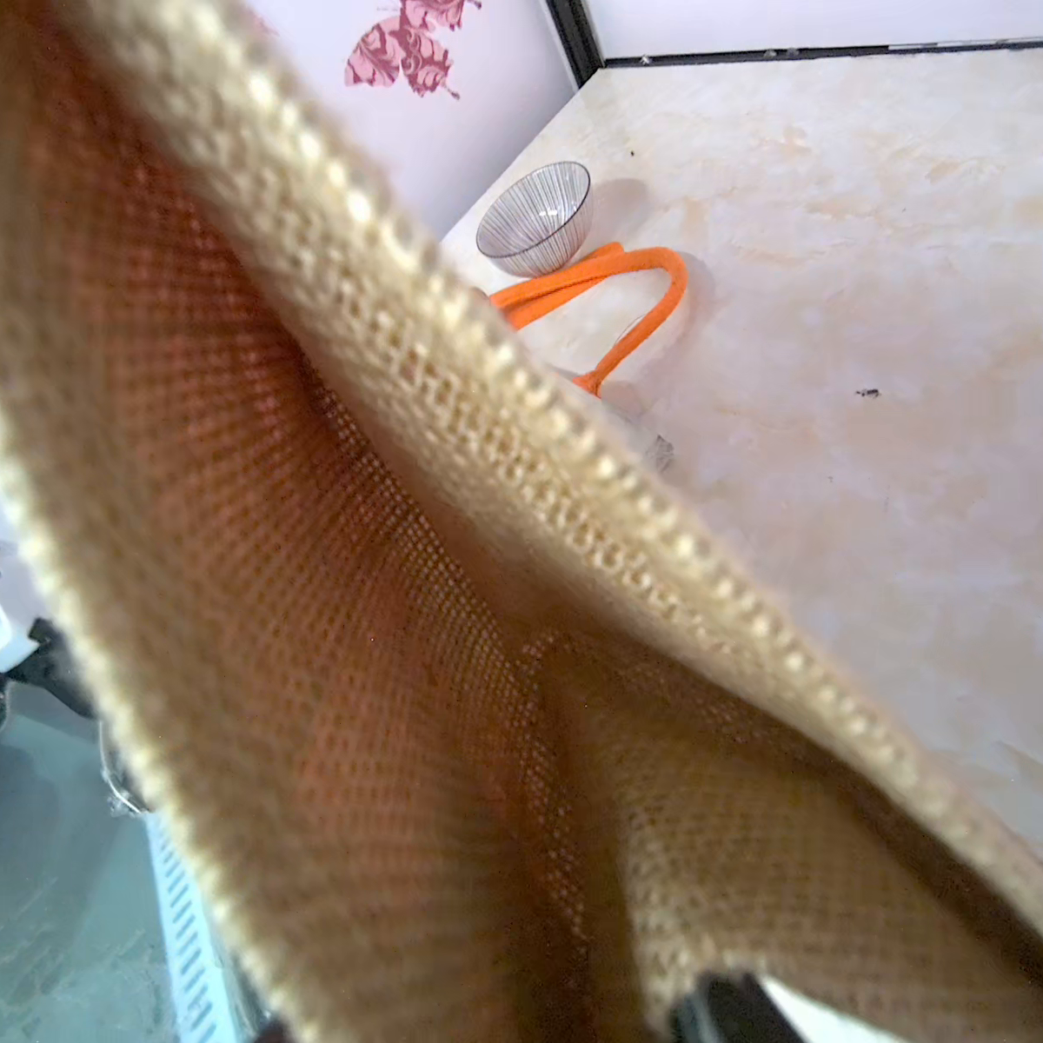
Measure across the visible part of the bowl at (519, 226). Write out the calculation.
True span ≈ 12.1 cm
Opposite edges: (500, 268), (586, 168)
Span in the image = sqrt((586 - 500)^2 + (268 - 168)^2) = 132 px
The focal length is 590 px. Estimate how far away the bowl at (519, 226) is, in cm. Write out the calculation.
Depth = focal length * true span / span in the image = 590 * 12.1 / 132 = 54.1 cm
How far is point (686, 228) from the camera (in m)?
0.513
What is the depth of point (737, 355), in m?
0.415
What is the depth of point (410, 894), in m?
0.064
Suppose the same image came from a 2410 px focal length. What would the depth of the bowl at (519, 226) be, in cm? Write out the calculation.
Depth = focal length * true span / span in the image = 2410 * 12.1 / 132 = 220.9 cm
